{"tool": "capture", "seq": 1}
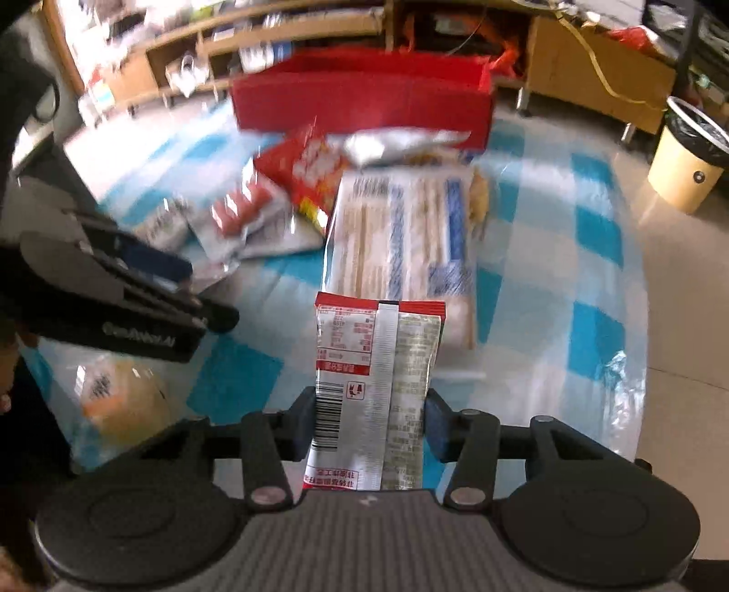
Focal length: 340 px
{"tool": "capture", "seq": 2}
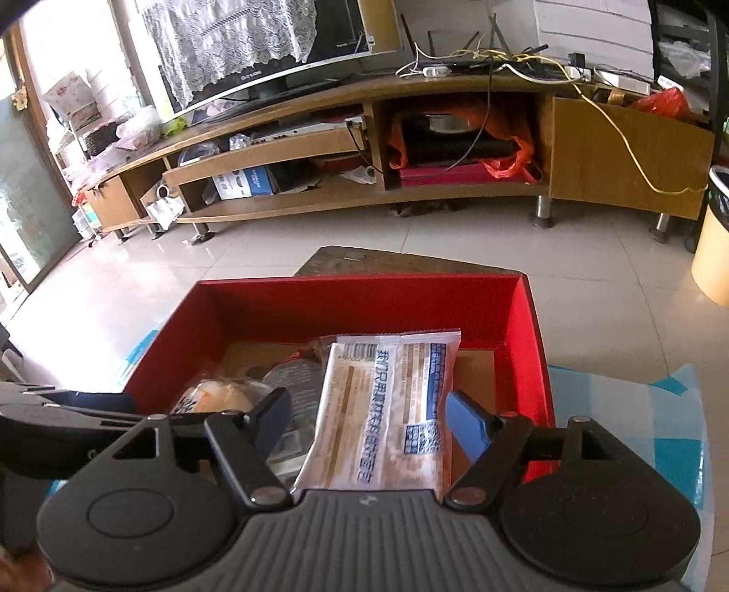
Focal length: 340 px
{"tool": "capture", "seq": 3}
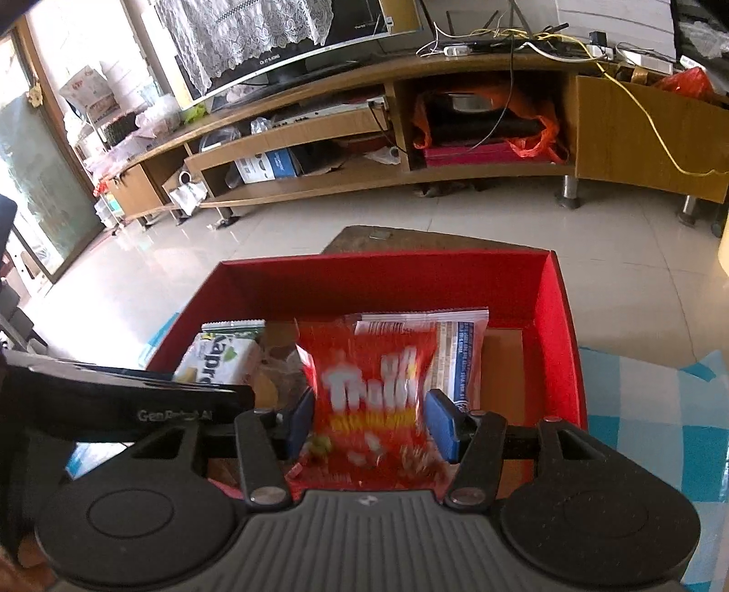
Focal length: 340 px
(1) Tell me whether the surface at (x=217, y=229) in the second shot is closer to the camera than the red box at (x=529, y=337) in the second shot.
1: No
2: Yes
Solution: 1
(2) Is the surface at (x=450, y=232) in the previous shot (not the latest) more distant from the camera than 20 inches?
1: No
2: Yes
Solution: 2
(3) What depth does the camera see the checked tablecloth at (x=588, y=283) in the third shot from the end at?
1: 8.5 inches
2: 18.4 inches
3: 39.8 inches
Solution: 1
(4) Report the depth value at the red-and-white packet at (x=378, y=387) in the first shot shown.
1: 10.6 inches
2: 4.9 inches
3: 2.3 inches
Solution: 2
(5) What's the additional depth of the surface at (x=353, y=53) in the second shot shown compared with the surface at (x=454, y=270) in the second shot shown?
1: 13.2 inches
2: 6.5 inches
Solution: 1
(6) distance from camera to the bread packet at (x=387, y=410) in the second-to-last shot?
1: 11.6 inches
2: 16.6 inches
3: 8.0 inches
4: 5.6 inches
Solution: 3
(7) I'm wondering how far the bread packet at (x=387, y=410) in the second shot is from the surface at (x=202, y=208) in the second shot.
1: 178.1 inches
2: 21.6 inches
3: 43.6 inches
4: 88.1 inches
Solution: 3
